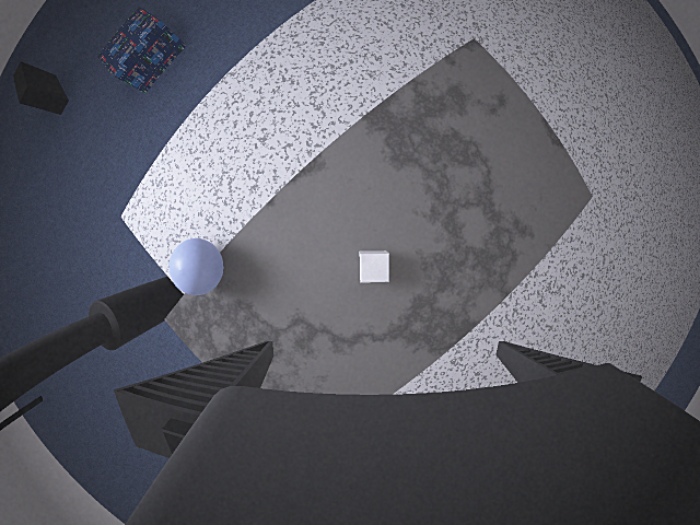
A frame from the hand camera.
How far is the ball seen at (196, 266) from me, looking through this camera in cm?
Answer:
27.8 cm.
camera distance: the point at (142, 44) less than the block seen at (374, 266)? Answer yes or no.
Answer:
No.
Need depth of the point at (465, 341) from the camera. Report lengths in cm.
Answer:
35.6 cm.
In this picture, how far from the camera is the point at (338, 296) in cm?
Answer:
34.7 cm.
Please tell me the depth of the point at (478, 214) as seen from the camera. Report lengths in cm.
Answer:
33.0 cm.
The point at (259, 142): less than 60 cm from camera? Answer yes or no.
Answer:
Yes.
